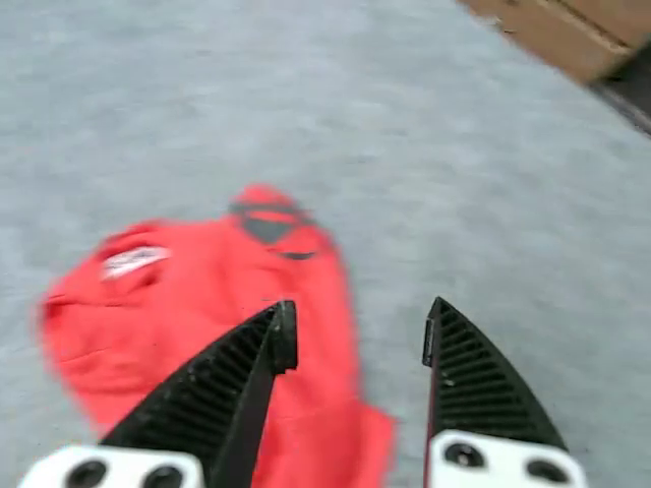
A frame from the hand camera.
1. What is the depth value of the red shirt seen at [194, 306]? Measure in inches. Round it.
11
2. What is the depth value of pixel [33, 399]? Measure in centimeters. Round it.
28
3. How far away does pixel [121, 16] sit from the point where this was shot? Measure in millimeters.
350
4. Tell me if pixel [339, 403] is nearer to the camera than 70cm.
yes
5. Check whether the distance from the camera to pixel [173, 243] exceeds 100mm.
yes
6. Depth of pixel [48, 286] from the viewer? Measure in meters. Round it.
0.29
